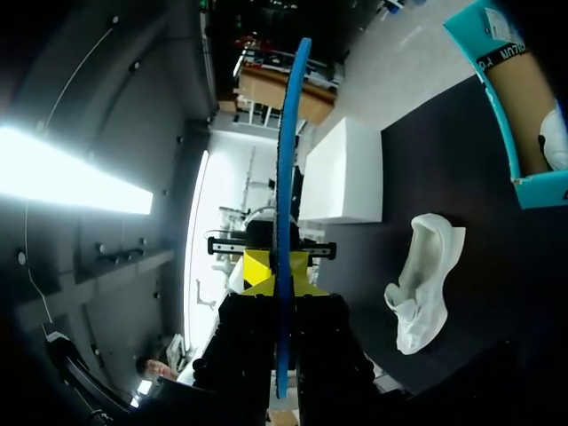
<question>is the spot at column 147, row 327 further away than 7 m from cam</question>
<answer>No</answer>
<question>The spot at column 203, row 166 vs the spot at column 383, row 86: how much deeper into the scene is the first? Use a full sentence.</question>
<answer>Along the optical axis, the spot at column 203, row 166 lies beyond the spot at column 383, row 86 by 3.05 m.</answer>
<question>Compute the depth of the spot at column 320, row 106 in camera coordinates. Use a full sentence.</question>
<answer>From where the picture was taken, the spot at column 320, row 106 is about 2.98 m away.</answer>
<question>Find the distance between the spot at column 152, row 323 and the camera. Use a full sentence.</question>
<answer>The estimated depth of the spot at column 152, row 323 from the camera is 3.35 m.</answer>
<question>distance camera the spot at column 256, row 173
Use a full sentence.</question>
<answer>The distance between the lens and the spot at column 256, row 173 is 4.83 m.</answer>
